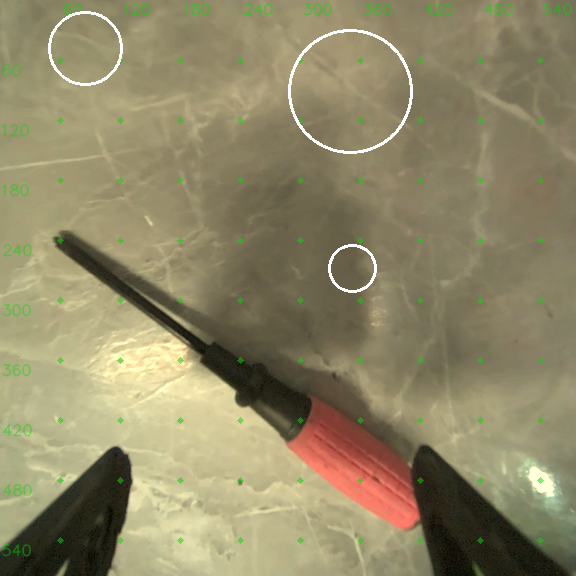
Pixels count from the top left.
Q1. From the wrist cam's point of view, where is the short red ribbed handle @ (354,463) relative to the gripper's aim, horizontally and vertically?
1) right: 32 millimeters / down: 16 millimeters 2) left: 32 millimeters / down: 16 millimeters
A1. 1

